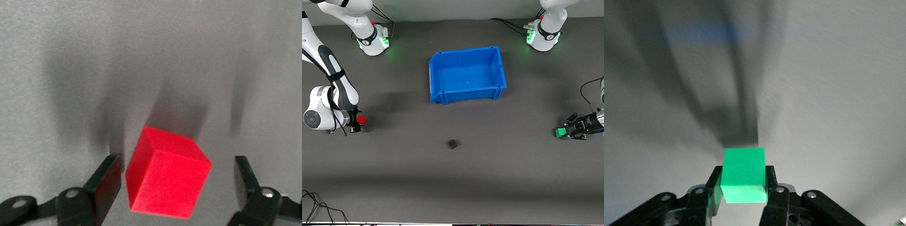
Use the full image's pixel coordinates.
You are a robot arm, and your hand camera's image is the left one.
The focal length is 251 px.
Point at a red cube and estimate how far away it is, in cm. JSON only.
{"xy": [167, 176], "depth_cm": 12.2}
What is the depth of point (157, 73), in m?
0.152
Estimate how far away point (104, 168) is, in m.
0.137
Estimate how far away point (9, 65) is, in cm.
12.8
